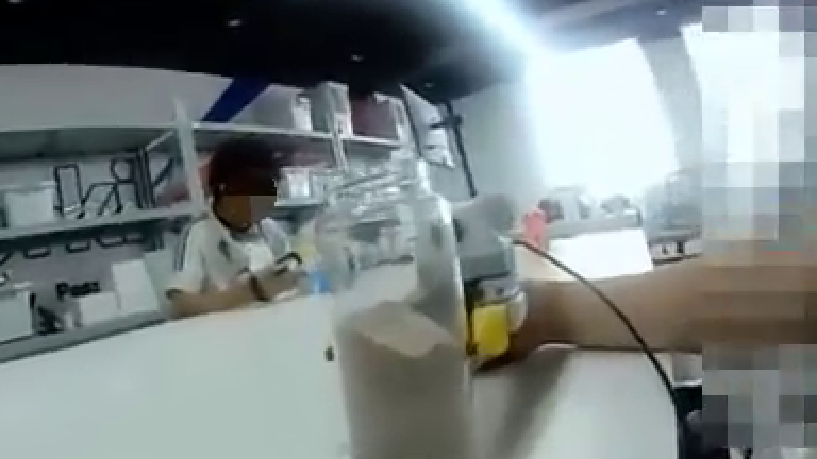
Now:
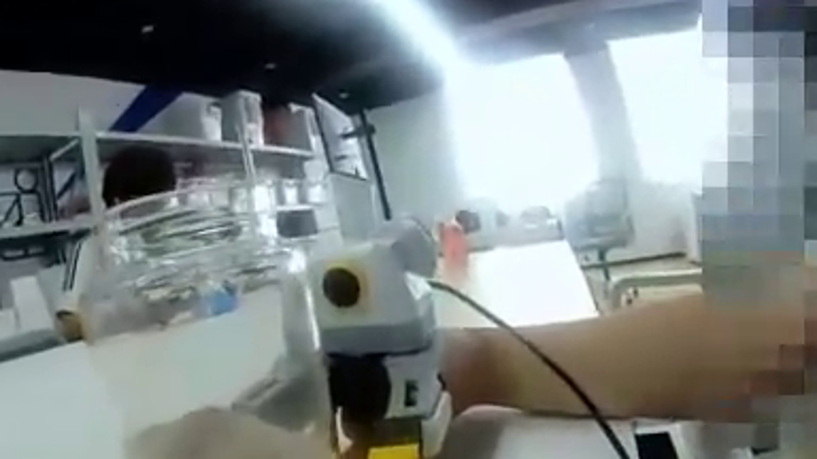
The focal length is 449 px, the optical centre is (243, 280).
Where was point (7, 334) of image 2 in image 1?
[108, 316]
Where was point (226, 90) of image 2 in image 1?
[313, 81]
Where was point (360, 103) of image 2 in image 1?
[444, 92]
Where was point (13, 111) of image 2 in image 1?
[107, 105]
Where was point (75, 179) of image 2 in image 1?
[172, 168]
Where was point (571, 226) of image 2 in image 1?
[650, 217]
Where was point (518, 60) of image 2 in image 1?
[593, 47]
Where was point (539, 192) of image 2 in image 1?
[618, 181]
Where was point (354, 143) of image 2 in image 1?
[441, 133]
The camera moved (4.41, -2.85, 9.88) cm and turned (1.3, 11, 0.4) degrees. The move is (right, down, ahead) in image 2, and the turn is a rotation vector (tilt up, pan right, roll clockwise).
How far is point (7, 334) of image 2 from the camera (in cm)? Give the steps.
Same point in image 1: (108, 316)
Lens distortion: too large to triangulate
Depth: about 206.3 cm
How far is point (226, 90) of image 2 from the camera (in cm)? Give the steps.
Same point in image 1: (313, 81)
Lens distortion: too large to triangulate
Depth: about 418.6 cm
